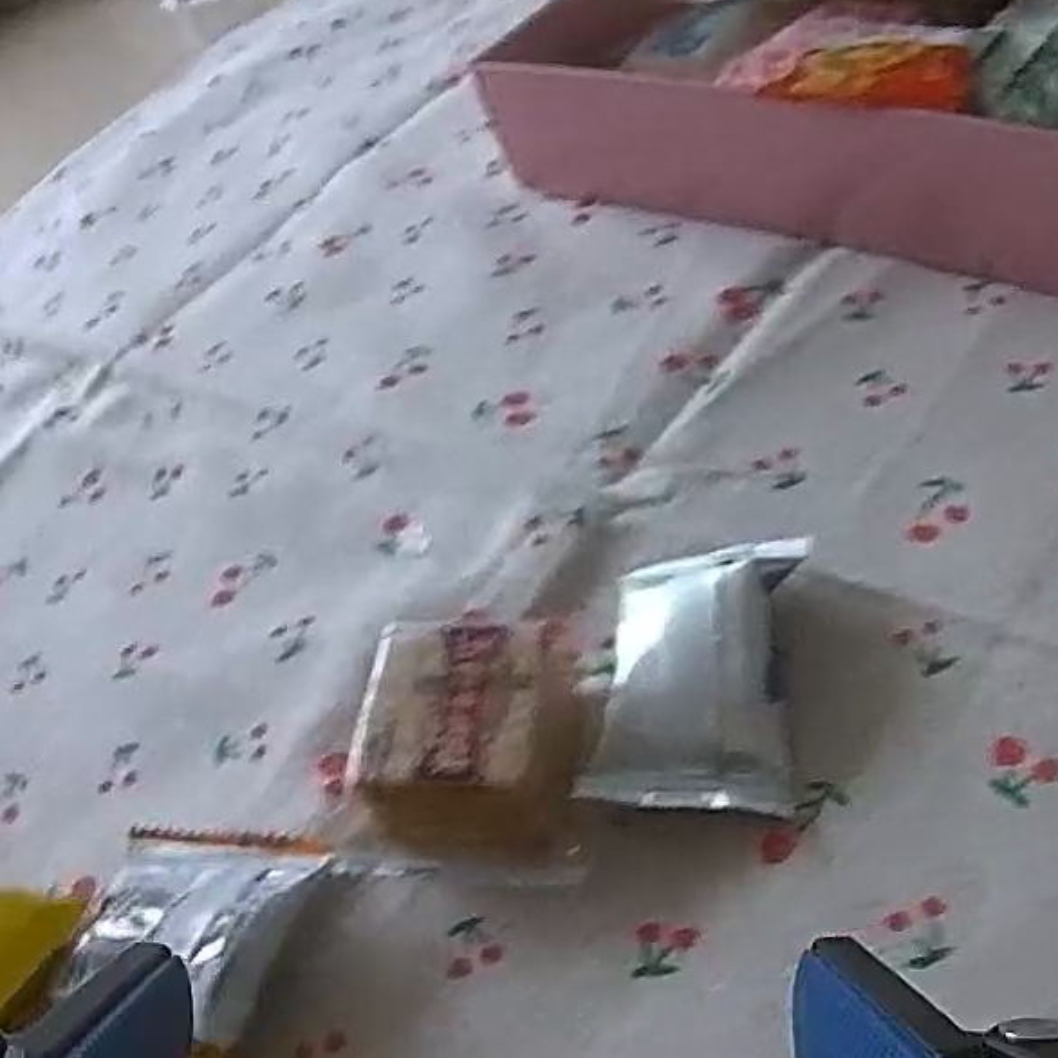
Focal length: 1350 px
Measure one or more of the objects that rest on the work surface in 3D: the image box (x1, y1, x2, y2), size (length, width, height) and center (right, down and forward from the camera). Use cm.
- silver snack packet: [576, 538, 809, 818]; [5.1, 3.6, 1.6]; [3.2, 2.8, 24.5] cm

